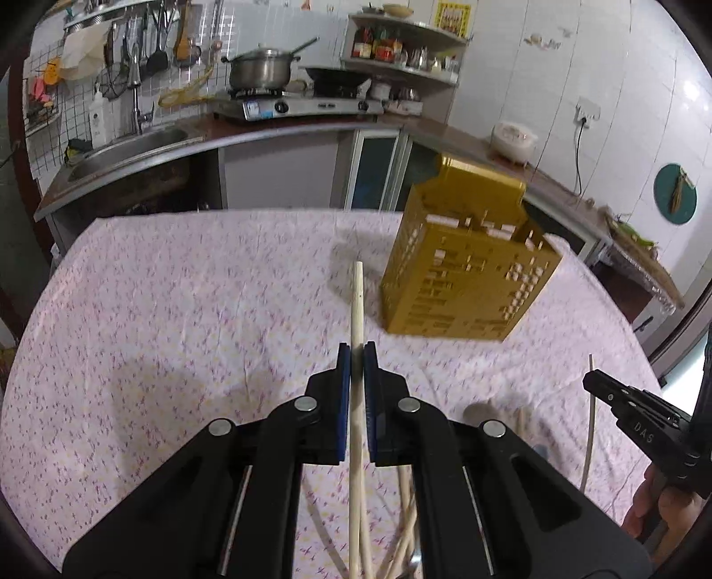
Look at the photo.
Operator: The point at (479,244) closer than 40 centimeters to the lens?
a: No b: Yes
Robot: b
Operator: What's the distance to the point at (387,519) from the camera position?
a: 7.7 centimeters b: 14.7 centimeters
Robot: b
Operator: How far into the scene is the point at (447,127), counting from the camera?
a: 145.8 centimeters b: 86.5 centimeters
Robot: a
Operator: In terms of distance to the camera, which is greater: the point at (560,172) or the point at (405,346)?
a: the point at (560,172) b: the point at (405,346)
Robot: a
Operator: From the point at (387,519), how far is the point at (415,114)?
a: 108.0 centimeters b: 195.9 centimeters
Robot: b
